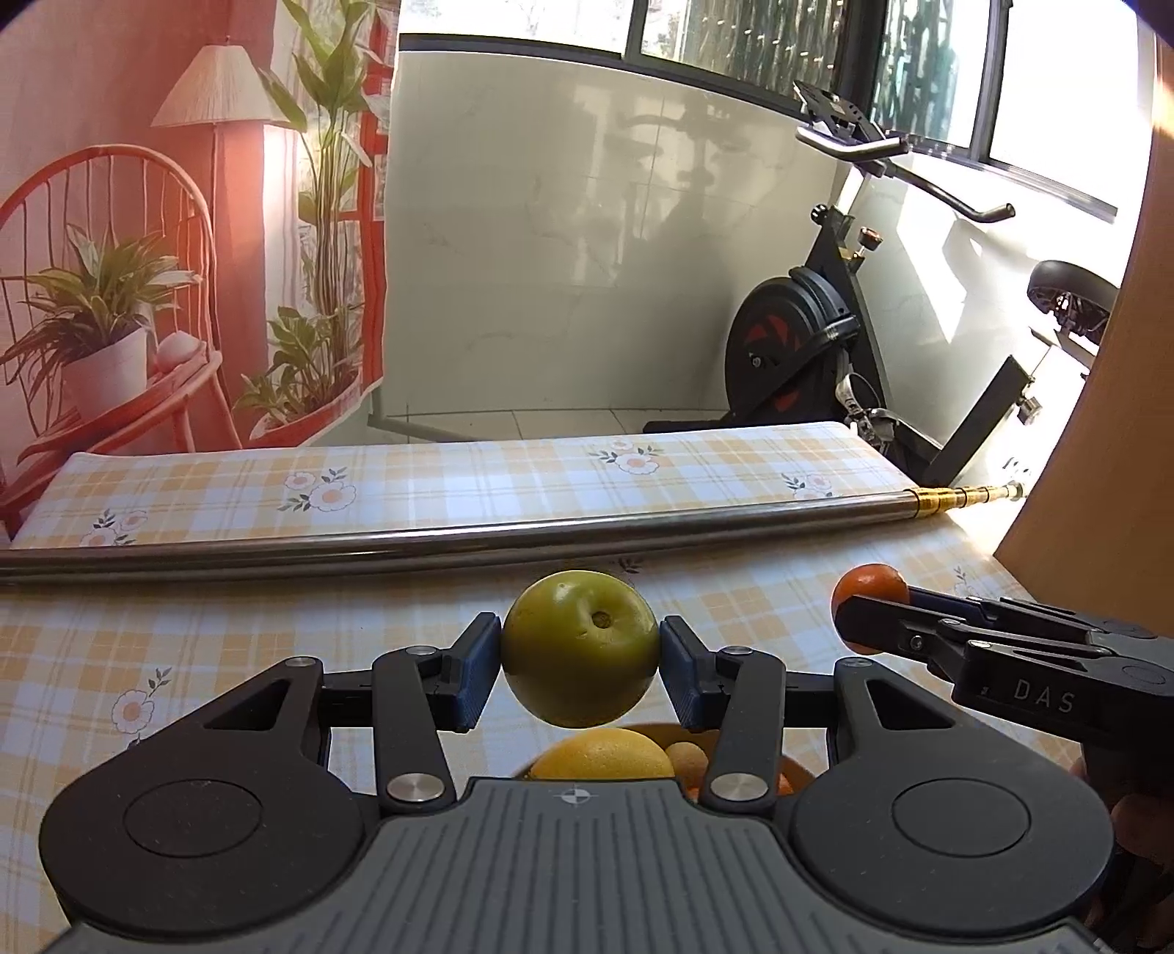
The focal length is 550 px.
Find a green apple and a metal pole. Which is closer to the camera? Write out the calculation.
Green apple: pixel (580, 648), depth: about 12.9 cm
Metal pole: pixel (456, 541), depth: about 34.7 cm
Depths: 12.9 < 34.7
Answer: green apple
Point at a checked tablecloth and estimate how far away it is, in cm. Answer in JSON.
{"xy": [441, 485], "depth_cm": 43.9}
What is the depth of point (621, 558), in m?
0.392
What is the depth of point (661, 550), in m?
0.402
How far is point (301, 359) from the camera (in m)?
0.902
